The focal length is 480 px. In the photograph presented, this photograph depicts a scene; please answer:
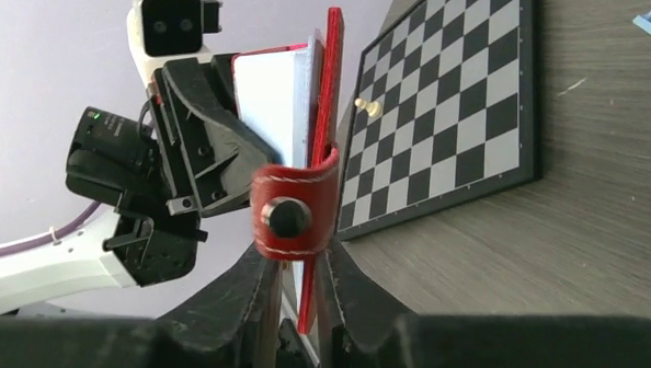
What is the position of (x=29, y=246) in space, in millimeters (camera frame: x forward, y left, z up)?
(426, 275, -58)

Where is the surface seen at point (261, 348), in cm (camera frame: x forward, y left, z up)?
(8.3, 1.1, -2.9)

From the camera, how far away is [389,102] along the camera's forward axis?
607mm

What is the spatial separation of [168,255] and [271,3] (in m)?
0.510

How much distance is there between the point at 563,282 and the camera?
13.16 inches

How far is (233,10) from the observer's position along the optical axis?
0.751 meters

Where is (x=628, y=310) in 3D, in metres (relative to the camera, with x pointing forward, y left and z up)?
(0.290, -0.182, -0.076)

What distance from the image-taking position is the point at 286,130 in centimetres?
22.9

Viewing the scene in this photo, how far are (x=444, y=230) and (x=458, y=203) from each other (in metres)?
0.042

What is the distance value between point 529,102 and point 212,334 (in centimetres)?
37.9

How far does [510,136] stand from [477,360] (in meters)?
0.395

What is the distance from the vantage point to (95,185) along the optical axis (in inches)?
14.49

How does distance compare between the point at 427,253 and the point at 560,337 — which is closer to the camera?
the point at 560,337

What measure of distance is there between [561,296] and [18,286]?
0.454 meters

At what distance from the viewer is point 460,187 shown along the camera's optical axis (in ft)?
1.413

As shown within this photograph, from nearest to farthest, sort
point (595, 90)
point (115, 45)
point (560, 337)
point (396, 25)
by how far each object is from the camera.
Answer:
point (560, 337)
point (595, 90)
point (396, 25)
point (115, 45)

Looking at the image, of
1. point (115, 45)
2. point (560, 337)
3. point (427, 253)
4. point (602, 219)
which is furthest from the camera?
point (115, 45)

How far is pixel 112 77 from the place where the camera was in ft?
2.360

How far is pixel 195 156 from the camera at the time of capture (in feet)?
0.951

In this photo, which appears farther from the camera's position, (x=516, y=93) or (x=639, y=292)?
(x=516, y=93)

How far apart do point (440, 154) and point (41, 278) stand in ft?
1.291

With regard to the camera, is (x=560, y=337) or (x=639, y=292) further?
(x=639, y=292)

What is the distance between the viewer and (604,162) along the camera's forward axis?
1.107ft
